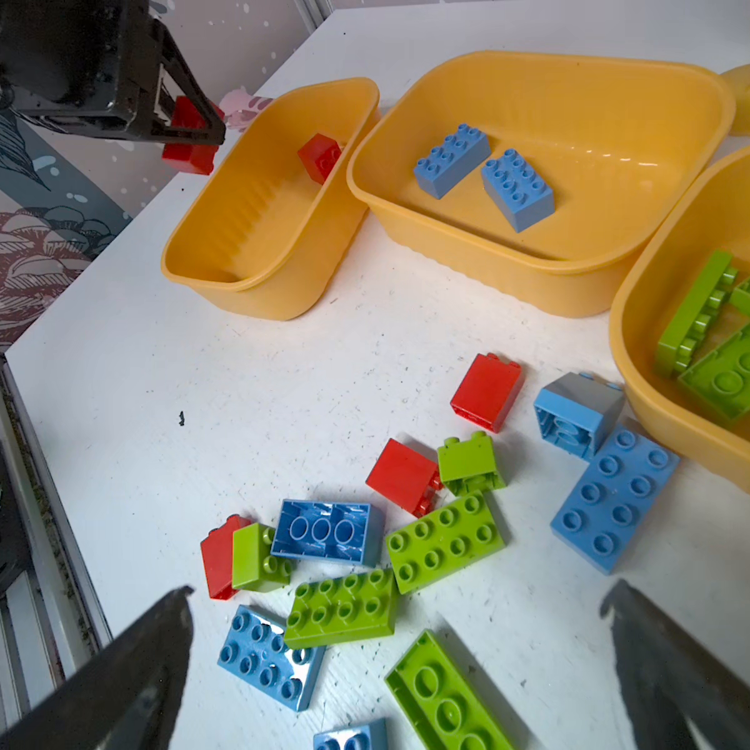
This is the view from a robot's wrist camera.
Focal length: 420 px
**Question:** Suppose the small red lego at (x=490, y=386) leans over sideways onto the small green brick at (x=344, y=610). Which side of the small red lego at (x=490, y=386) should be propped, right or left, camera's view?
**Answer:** left

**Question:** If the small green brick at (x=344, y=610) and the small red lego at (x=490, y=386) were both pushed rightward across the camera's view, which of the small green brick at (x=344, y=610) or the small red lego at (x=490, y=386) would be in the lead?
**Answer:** the small red lego

